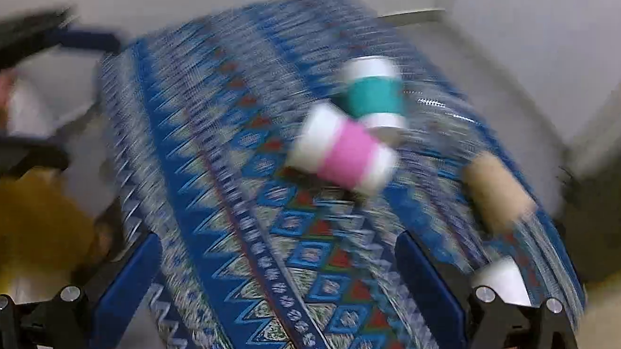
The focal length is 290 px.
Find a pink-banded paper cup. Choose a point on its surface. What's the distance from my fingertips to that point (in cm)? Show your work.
Where the fingertips would meet: pixel (278, 234), depth ≈ 12.9 cm
Pink-banded paper cup: pixel (332, 146), depth ≈ 27.4 cm
Ahead = object depth - fingertip depth = 27.4 - 12.9 = 14.5 cm
Right of the fingertips ≈ 5.3 cm
Down from the fingertips ≈ -4.4 cm
Total distance = √(ahead² + right² + down²) = √(14.5² + 5.3² + (-4.4)²) = 16.1 cm
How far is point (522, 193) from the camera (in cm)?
26.4
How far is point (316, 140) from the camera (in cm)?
27.3
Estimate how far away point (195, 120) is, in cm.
36.2
